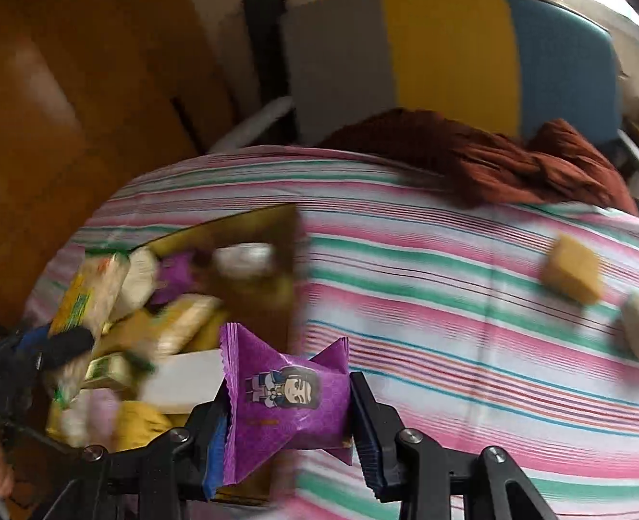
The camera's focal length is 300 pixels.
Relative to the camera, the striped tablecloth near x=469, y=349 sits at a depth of 207 mm.
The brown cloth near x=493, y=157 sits 306 mm from the camera.
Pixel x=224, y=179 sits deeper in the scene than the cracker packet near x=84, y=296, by 389 mm.
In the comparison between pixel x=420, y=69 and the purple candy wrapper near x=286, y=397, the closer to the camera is the purple candy wrapper near x=286, y=397.
